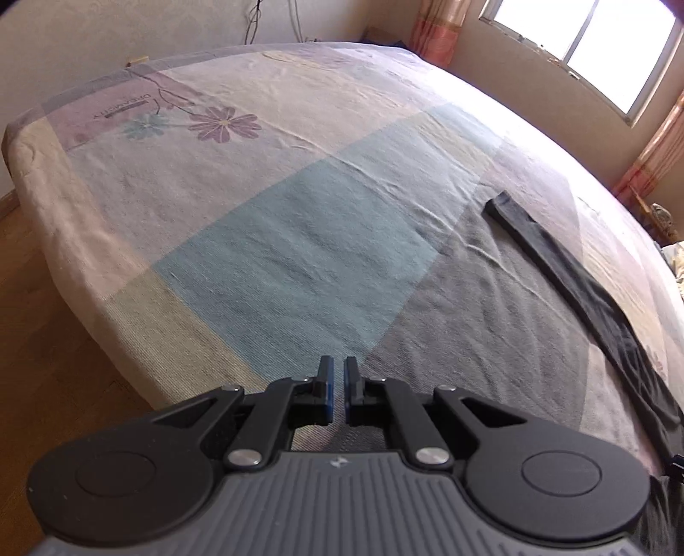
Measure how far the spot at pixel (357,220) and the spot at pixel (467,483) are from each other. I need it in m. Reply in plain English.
I get 0.28 meters.
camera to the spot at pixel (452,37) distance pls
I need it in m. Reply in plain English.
I'd estimate 1.65 meters.
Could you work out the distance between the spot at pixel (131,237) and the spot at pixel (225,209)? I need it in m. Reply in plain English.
The distance is about 0.09 meters.
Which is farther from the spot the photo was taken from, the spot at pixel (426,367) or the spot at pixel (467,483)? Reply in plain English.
It's the spot at pixel (426,367).
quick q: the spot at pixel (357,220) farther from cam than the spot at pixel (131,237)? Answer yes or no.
yes
